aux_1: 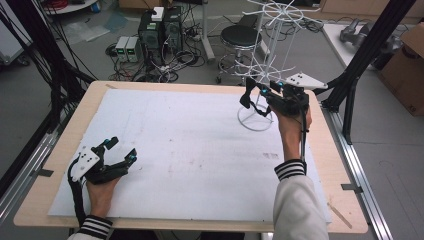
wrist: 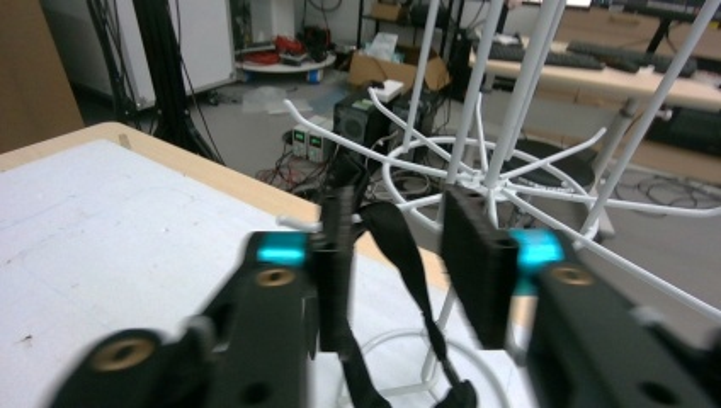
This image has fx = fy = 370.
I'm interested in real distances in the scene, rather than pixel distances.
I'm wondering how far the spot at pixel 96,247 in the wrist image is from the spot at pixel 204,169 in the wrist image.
Approximately 20.7 centimetres
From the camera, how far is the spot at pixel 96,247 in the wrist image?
Approximately 39.7 centimetres
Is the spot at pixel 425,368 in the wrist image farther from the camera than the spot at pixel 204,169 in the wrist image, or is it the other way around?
The spot at pixel 204,169 in the wrist image
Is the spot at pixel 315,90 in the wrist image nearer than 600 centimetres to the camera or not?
Yes
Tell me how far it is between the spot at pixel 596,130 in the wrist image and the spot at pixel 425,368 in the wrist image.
Approximately 169.9 centimetres
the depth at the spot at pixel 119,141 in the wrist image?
Approximately 62.7 centimetres
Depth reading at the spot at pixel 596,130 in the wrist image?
Approximately 160.7 centimetres
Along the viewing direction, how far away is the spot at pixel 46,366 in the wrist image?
Approximately 28.9 centimetres
